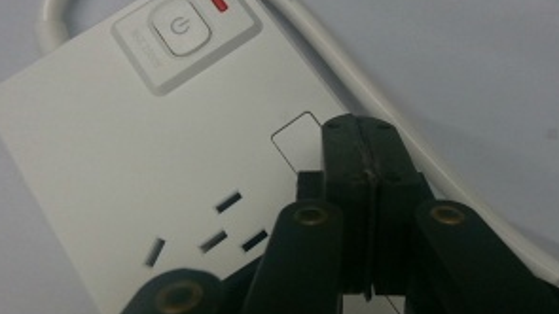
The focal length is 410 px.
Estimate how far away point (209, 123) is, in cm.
11.7
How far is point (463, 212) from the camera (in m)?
0.073
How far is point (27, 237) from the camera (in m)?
0.133
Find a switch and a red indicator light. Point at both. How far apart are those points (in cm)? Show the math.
Switch: pixel (179, 25), depth ≈ 12.3 cm
Red indicator light: pixel (218, 0), depth ≈ 12.5 cm
Offset across the image ≈ 1.4 cm
Depth offset = 12.5 - 12.3 = 0.2 cm
Straight-line distance = sqrt(offset across the image^2 + depth offset^2) = sqrt(1.4^2 + 0.2^2) = 1.4 cm
